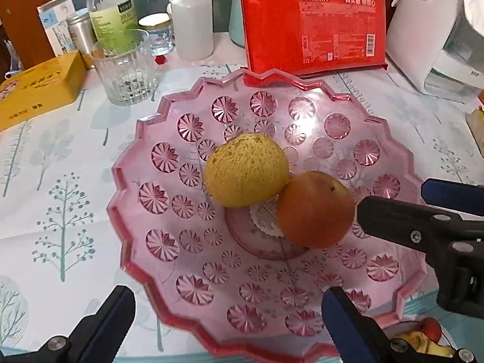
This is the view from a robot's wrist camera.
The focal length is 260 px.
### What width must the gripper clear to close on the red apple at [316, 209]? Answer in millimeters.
65 millimeters.

